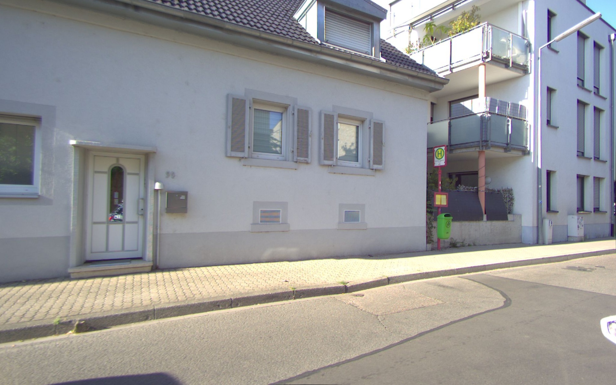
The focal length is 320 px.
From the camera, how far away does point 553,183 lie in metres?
12.8

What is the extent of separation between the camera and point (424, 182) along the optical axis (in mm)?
9962

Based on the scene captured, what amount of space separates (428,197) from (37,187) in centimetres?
960

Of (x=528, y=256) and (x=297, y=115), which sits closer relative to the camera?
(x=297, y=115)

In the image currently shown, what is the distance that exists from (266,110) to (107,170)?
3.42 m

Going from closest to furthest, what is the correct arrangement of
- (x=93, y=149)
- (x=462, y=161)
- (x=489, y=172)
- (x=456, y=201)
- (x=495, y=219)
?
(x=93, y=149), (x=456, y=201), (x=495, y=219), (x=489, y=172), (x=462, y=161)

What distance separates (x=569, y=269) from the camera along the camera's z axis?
22.1 feet

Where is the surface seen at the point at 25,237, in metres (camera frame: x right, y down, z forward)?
(-4.62, 0.67, 5.12)

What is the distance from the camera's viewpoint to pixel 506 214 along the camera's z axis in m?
11.9

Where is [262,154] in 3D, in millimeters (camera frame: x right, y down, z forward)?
(-1047, -856, 6923)

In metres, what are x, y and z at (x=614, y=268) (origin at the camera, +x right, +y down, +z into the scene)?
(6.58, 1.53, 6.83)

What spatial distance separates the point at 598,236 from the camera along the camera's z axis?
13.0 m

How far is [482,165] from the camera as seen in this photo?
13001 mm

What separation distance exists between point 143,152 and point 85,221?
155cm

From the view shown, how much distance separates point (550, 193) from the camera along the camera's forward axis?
12.7 m

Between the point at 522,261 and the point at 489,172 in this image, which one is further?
the point at 489,172

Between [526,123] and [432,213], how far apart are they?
551cm

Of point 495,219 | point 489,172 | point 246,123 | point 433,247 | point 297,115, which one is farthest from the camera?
point 489,172

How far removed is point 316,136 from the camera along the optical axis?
7.53m

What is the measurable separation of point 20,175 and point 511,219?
1409cm

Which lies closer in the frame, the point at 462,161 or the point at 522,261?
the point at 522,261

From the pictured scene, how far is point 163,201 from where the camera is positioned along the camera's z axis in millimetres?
6038

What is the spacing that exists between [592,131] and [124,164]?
19693 mm
